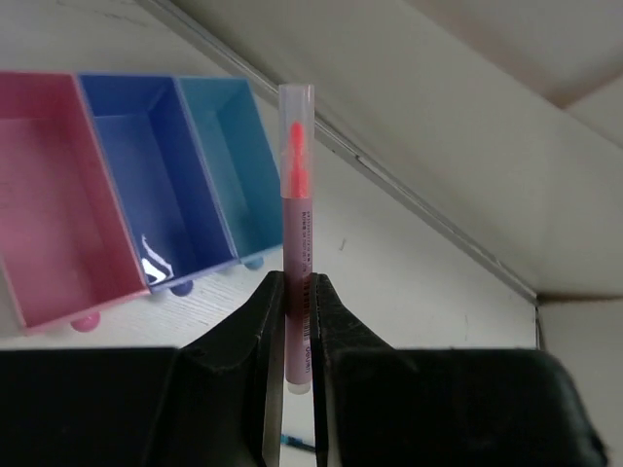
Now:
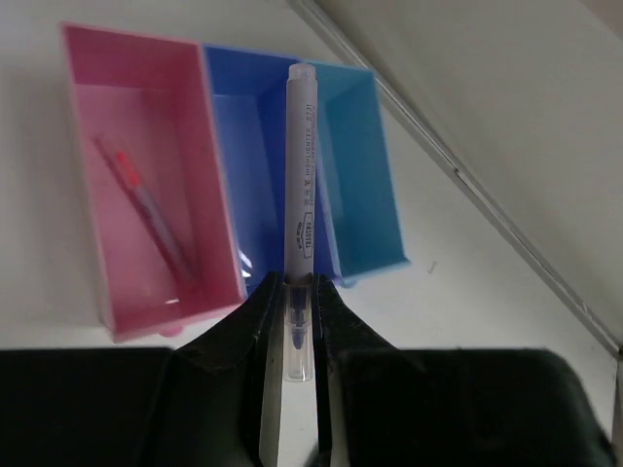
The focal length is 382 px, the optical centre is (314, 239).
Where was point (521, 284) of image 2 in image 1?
[433, 250]
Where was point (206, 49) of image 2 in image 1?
[81, 77]
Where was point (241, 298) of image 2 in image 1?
[142, 286]
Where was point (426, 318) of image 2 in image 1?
[344, 291]
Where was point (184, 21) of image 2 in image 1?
[67, 53]
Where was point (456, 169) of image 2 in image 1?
[356, 156]
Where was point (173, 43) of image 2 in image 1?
[47, 75]
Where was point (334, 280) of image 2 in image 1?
[231, 262]
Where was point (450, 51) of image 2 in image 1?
[324, 52]
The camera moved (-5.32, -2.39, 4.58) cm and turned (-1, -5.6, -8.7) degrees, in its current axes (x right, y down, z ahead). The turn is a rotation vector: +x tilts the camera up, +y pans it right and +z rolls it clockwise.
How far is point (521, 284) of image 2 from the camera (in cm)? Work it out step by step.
Match in image 1: (433, 250)
Lens distortion: small
Corrected for the turn = (433, 250) rotated by (1, 5.6, 8.7) degrees = (472, 265)
Shift in x = 472 - 521 = -49 px
Pixels from centre = 472 - 314 = 158 px
Depth = (focal length * move right - pixels from centre * move ahead) / shift = (382 * (-5.32) - 158 * 4.58) / (-49) = (-2032.24 - 723.64) / (-49) = -2755.88 / (-49) = 56.2 cm
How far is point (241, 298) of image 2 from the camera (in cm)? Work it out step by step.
Match in image 1: (142, 286)
Lens distortion: small
Corrected for the turn = (142, 286) rotated by (1, 5.6, 8.7) degrees = (181, 255)
Shift in x = 181 - 241 = -60 px
Pixels from centre = 181 - 314 = -133 px
Depth = (focal length * move right - pixels from centre * move ahead) / shift = (382 * (-5.32) - (-133) * 4.58) / (-60) = (-2032.24 - (-609.14)) / (-60) = -1423.1 / (-60) = 23.7 cm
